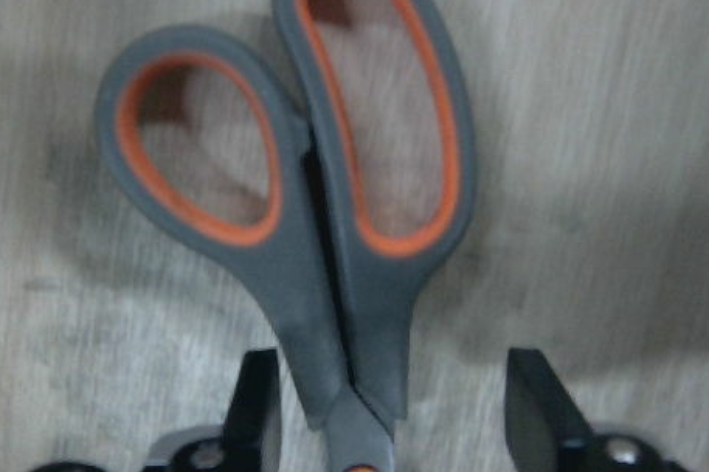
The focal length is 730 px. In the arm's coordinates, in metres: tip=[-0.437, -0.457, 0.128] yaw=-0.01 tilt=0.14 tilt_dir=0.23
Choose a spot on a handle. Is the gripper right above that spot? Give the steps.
Handle: at (382, 267)
Where the gripper would land: (396, 377)
Gap right in the picture: about -0.003 m
Gap up in the picture: about 0.026 m
Picture right, in the arm's axes = (cos(yaw), sin(yaw)) = (cos(-0.01), sin(-0.01)) = (1.000, -0.010)
Picture up, in the arm's axes = (-sin(yaw), cos(yaw)) = (0.010, 1.000)
Move = gap right * picture right + gap up * picture up = -0.003 * (1.000, -0.010) + 0.026 * (0.010, 1.000) = (-0.003, 0.026) m
New position = tip + move = (-0.437, -0.457) + (-0.003, 0.026) = (-0.440, -0.431) m
Length of the move = sqrt((-0.003)^2 + 0.026^2) = 0.026 m
Lined up (within 0.02 m)? 0.026 >= 0.02, so no
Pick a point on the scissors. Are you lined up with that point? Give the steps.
Scissors: at (334, 281)
Where the gripper would land: (396, 377)
Gap right in the picture: about -0.013 m
Gap up in the picture: about 0.022 m
Picture right, in the arm's axes = (cos(yaw), sin(yaw)) = (cos(-0.01), sin(-0.01)) = (1.000, -0.010)
Picture up, in the arm's axes = (-sin(yaw), cos(yaw)) = (0.010, 1.000)
Move = gap right * picture right + gap up * picture up = -0.013 * (1.000, -0.010) + 0.022 * (0.010, 1.000) = (-0.013, 0.022) m
New position = tip + move = (-0.437, -0.457) + (-0.013, 0.022) = (-0.450, -0.435) m
Length of the move = sqrt((-0.013)^2 + 0.022^2) = 0.026 m
Lined up (within 0.02 m)? 0.026 >= 0.02, so no
